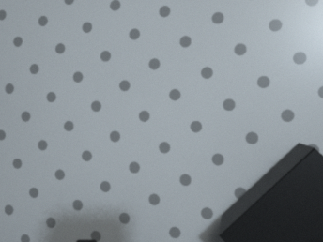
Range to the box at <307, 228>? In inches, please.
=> 6.8 inches
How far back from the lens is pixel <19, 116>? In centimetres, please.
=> 26.0 centimetres
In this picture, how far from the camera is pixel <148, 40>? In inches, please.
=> 9.3 inches
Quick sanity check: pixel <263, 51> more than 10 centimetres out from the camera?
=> yes
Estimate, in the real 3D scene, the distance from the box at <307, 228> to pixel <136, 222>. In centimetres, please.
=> 11.8 centimetres
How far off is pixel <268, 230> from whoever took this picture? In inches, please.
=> 7.0 inches
